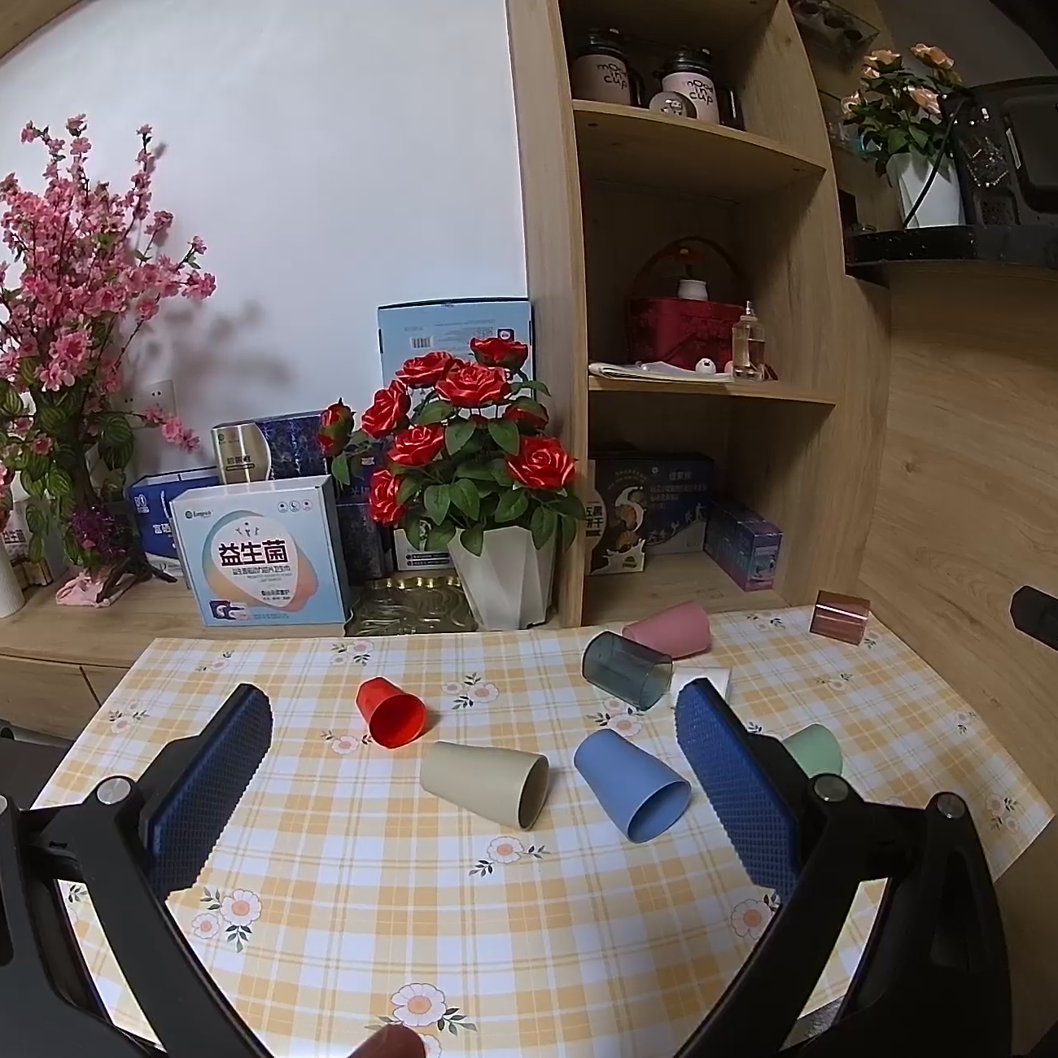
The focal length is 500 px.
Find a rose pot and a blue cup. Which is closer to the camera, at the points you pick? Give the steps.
Rose pot: at (507, 582), depth ≈ 70.5 cm
Blue cup: at (638, 791), depth ≈ 36.0 cm
Comparison: 36.0 < 70.5
Answer: blue cup
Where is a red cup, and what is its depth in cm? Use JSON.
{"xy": [394, 714], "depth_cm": 52.9}
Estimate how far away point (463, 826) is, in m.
0.41
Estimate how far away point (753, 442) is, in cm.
85.7
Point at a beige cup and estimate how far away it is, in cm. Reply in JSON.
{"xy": [498, 784], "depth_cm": 38.7}
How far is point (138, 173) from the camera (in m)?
0.71
